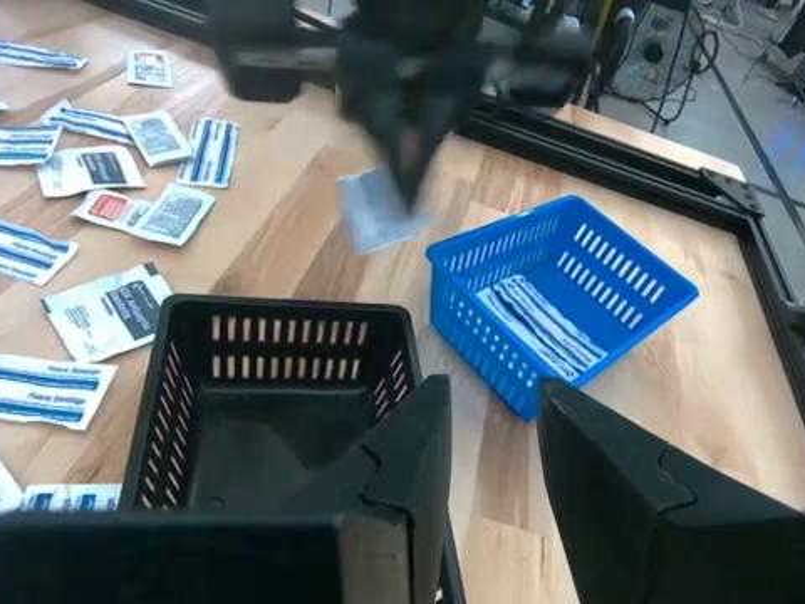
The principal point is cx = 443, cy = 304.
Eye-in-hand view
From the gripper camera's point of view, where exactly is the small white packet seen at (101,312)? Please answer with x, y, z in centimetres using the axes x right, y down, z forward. (-18.2, 0.5, 28.8)
